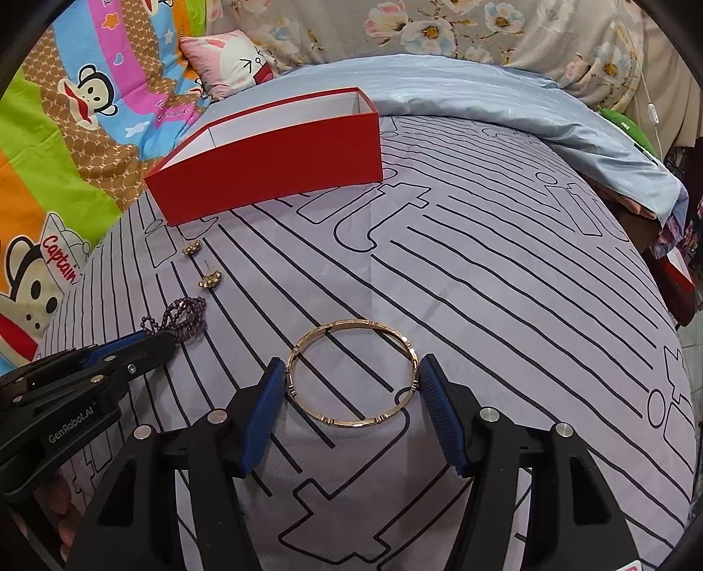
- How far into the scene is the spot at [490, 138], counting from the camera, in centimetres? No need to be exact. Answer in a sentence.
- Along the camera's viewing axis, the spot at [490, 138] is 29 centimetres out.
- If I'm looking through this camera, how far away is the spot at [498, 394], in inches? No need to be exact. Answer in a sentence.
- In camera coordinates, the spot at [498, 394] has a depth of 4 inches.
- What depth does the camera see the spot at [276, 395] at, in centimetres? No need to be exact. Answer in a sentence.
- The spot at [276, 395] appears at a camera distance of 10 centimetres.
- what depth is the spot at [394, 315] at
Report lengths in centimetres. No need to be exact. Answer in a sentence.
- The z-distance from the camera to the spot at [394, 315] is 14 centimetres.
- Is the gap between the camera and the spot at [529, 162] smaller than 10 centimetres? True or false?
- false
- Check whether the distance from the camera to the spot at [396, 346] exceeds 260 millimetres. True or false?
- false
